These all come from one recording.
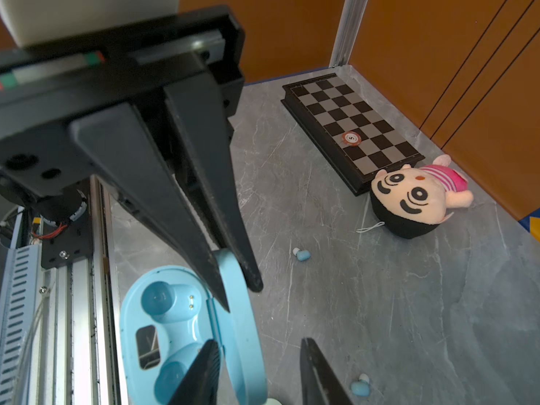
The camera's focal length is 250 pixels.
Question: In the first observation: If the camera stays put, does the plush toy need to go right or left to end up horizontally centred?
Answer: left

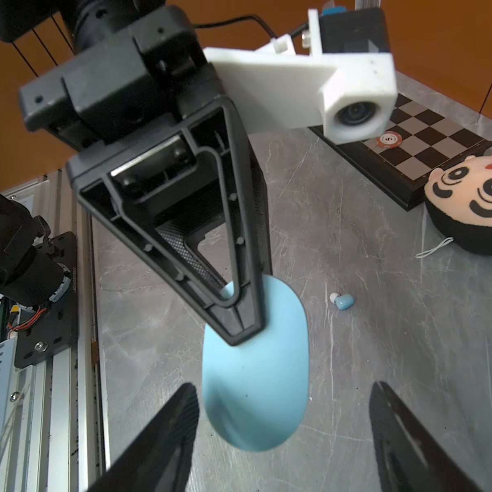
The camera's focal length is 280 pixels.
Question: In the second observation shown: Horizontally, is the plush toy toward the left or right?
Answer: right

